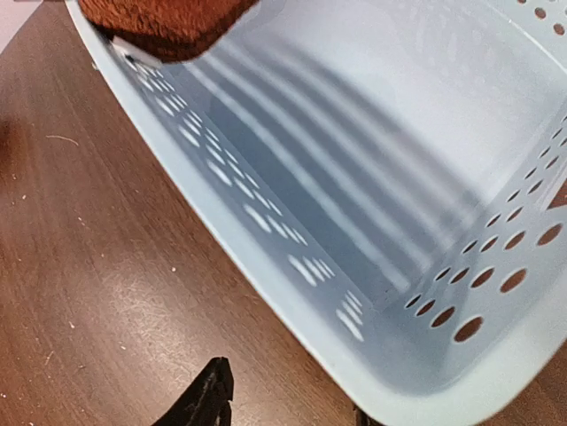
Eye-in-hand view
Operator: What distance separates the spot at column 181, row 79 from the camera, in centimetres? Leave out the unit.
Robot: 16.2
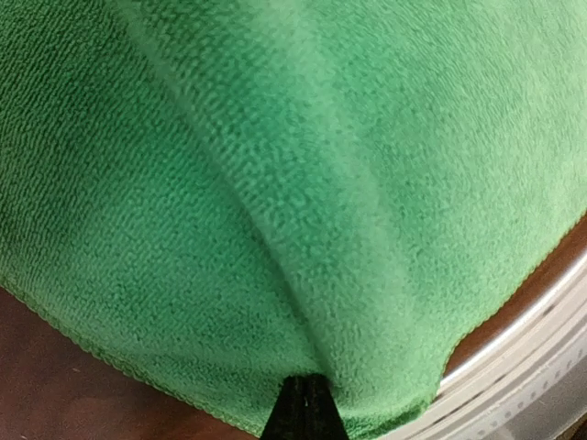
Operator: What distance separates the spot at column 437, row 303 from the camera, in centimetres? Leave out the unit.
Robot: 8.3
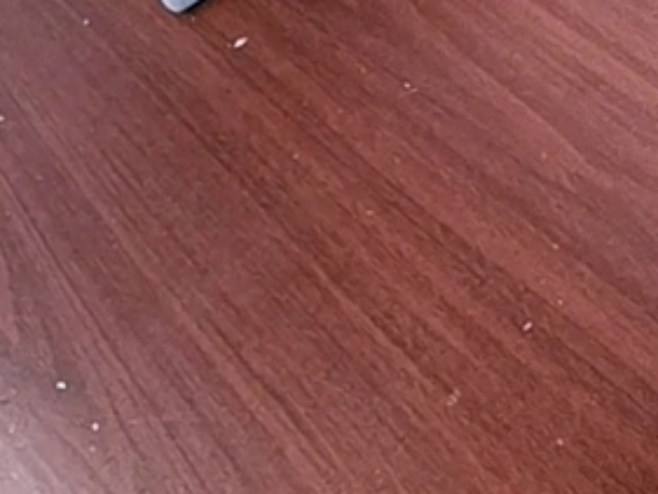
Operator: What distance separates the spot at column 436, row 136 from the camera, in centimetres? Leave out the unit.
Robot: 27.9
